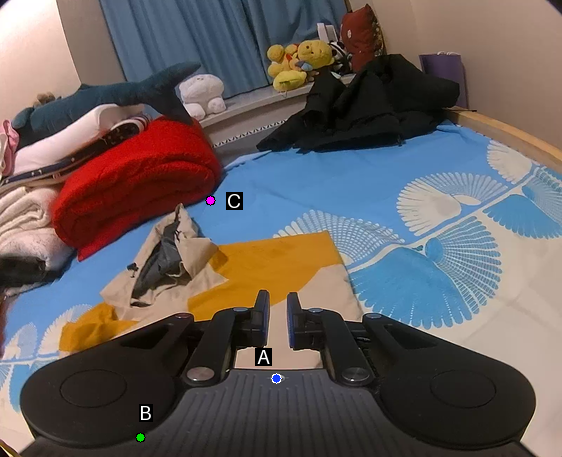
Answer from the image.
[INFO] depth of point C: 72.5 centimeters.
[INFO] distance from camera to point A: 5.6 centimeters.
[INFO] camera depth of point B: 3.3 centimeters.
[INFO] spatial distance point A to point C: 71.0 centimeters.
